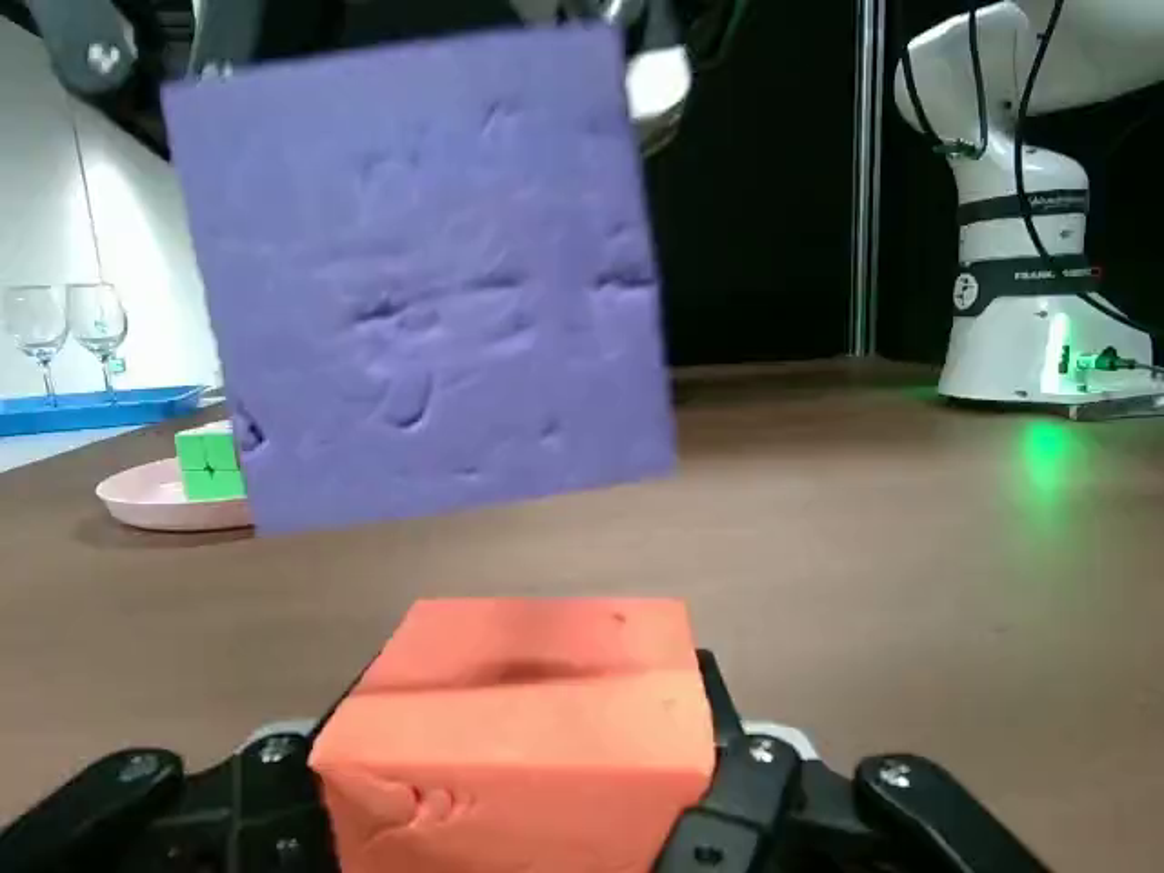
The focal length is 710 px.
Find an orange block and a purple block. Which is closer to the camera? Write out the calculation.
Orange block: at (517, 728), depth: about 10.9 cm
Purple block: at (428, 275), depth: about 8.7 cm
Comparison: 8.7 < 10.9
Closer: purple block
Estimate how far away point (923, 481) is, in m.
0.463
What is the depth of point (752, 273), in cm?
135.5
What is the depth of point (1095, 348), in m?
0.677
